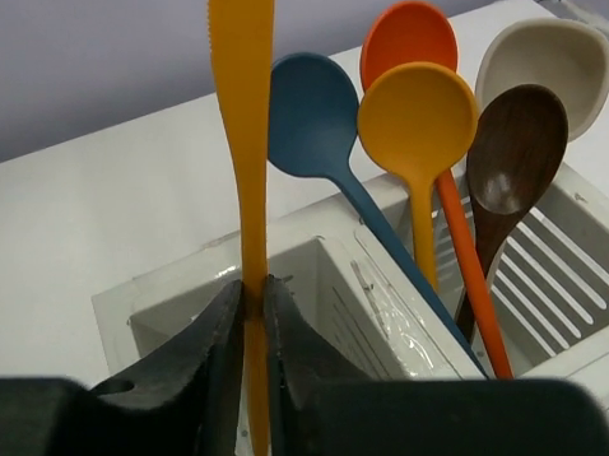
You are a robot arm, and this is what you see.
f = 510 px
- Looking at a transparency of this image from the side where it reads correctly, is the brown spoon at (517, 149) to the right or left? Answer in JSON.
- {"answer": "right"}
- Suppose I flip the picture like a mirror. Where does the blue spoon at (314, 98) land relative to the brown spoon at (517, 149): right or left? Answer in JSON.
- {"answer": "right"}
